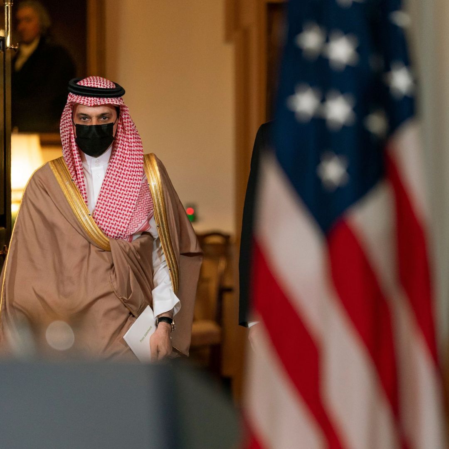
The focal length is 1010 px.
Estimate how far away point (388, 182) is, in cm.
235.9
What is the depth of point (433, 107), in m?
2.51
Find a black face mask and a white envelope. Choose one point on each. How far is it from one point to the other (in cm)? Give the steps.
Black face mask: at (94, 138), depth ≈ 360.8 cm
White envelope: at (141, 335), depth ≈ 353.3 cm
Gap across the image ≈ 71.9 cm
Depth gap = 360.8 - 353.3 = 7.5 cm
Distance = sqrt(gap across the image^2 + depth gap^2) = sqrt(71.9^2 + 7.5^2) = 72.3 cm
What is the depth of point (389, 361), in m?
2.34
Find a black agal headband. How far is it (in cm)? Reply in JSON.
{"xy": [94, 90], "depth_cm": 358.5}
